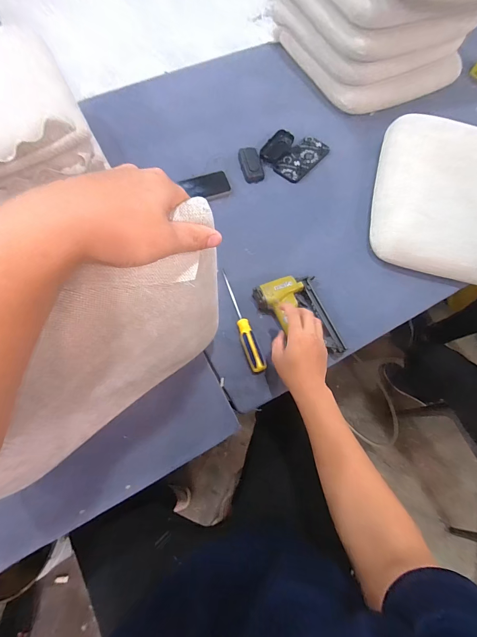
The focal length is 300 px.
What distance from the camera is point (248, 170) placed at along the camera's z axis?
81.5cm

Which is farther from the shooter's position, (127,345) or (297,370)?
(297,370)

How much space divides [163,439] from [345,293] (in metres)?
0.49

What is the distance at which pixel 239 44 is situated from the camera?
1.38 metres

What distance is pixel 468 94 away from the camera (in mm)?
988

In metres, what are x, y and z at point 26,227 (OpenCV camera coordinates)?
(-0.119, -0.051, 0.172)

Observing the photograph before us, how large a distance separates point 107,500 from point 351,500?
0.41 metres

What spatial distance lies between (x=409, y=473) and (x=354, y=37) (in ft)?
4.89

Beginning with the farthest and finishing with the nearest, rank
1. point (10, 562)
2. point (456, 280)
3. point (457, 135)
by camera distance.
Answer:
point (457, 135)
point (456, 280)
point (10, 562)

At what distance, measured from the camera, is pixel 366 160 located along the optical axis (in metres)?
0.83

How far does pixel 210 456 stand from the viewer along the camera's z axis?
4.240 ft

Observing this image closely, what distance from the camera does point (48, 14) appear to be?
143.5 cm

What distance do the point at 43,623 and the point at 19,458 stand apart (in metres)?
1.25

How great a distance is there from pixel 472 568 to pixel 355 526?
126.8cm

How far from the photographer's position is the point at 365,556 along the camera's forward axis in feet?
1.20

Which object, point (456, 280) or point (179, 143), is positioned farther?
point (179, 143)

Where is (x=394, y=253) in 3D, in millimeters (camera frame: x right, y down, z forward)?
(358, -149, 690)

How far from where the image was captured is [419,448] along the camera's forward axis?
55.17 inches

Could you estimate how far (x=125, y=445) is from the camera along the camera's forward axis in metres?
0.55

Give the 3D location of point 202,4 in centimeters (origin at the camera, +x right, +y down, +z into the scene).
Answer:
(-18.4, -160.6, 157.0)

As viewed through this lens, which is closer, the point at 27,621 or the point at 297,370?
the point at 297,370

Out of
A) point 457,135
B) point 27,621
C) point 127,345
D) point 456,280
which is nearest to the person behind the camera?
point 127,345

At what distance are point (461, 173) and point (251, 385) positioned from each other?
0.76m
